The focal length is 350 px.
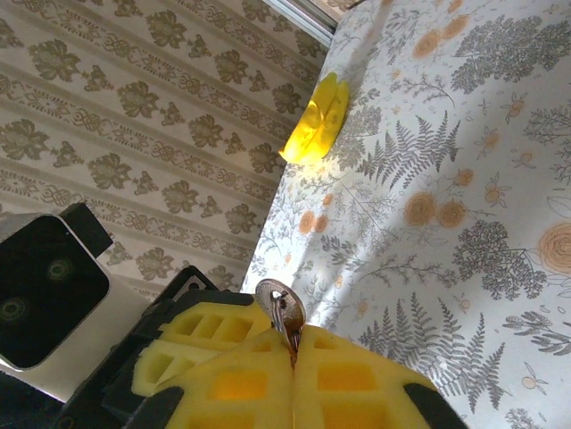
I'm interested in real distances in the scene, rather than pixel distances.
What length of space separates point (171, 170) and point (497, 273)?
1.886 ft

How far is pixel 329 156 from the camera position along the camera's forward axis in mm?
577

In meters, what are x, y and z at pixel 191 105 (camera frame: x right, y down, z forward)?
(-0.189, -0.213, 0.680)

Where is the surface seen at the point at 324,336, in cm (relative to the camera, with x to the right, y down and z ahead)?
(0.9, 2.9, 8.4)

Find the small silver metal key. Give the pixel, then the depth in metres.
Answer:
(281, 313), 0.088 metres

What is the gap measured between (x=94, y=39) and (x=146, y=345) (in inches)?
25.22

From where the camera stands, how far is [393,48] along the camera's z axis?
1.725 ft

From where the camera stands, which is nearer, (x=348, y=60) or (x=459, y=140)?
(x=459, y=140)

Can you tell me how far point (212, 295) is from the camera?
0.14 meters

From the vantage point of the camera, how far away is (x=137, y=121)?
640 millimetres

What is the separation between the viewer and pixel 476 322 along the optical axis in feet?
0.97

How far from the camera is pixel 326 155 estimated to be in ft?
1.91

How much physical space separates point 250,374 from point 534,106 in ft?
1.18

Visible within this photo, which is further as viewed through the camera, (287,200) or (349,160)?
(287,200)

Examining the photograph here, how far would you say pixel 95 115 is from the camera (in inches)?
23.88

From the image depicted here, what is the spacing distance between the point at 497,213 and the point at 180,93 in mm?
580

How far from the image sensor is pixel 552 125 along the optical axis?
0.30 meters

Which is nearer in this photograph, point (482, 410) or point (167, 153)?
point (482, 410)
